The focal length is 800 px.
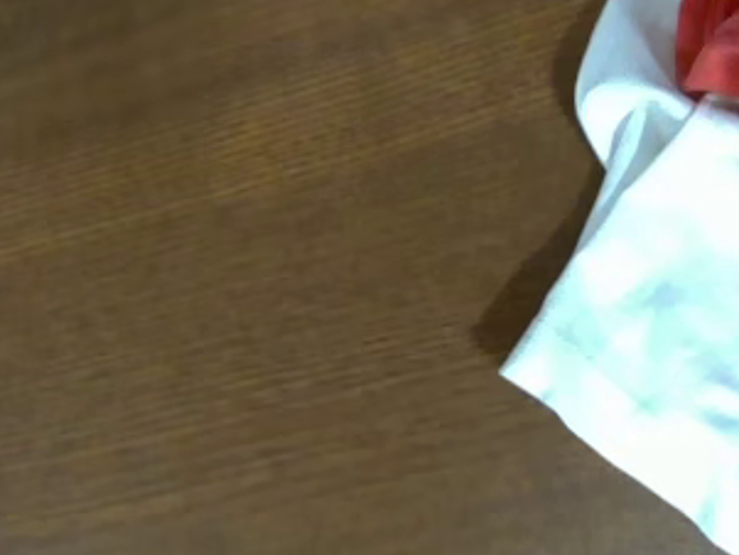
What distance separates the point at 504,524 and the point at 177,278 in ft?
0.438

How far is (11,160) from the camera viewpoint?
27.9cm

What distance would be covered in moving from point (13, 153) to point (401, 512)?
0.596 feet

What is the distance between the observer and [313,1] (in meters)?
0.270

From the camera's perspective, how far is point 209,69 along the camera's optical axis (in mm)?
273

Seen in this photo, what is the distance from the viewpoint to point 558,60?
259mm

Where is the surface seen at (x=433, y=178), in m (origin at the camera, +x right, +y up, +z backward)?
(0.021, 0.032, -0.260)

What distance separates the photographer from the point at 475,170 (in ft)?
0.850

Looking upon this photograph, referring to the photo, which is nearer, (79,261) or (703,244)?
(703,244)

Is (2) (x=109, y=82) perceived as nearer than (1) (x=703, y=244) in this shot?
No

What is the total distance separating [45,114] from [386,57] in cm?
12.0

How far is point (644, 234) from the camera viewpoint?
0.239 meters

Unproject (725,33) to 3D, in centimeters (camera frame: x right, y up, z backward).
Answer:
(10.0, 6.9, -22.9)

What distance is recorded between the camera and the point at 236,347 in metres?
0.263

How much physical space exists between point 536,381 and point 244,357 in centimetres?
9.5

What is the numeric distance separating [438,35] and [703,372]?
0.134 m

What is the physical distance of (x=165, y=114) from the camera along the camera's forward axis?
273mm

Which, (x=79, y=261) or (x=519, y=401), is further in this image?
(x=79, y=261)

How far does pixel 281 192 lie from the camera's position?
0.266 metres

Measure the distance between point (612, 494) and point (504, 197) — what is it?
0.325 feet

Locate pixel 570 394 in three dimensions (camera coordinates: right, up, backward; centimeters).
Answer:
(6.0, -3.5, -23.7)
